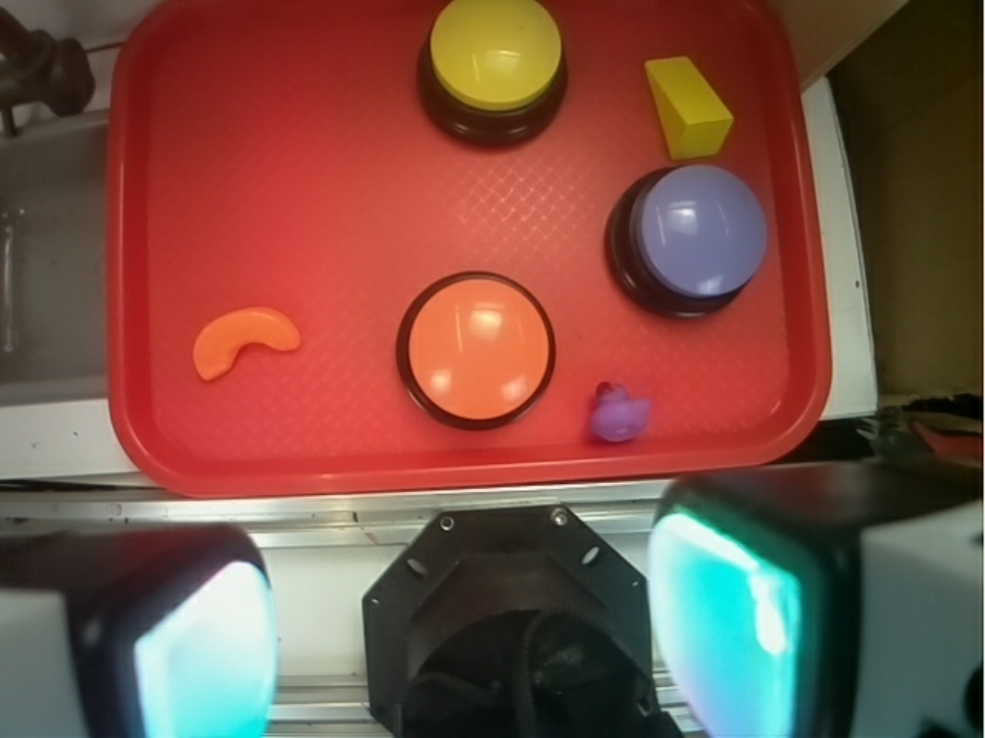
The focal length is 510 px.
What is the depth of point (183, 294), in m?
0.287
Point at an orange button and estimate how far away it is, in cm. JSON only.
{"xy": [476, 351], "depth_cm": 25.9}
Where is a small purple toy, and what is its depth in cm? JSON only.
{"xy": [617, 412], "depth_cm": 27.6}
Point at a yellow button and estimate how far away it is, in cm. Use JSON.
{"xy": [493, 49], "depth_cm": 26.5}
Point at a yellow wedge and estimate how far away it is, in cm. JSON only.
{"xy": [688, 105], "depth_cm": 28.1}
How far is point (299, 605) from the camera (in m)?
0.281
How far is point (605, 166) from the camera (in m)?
0.298
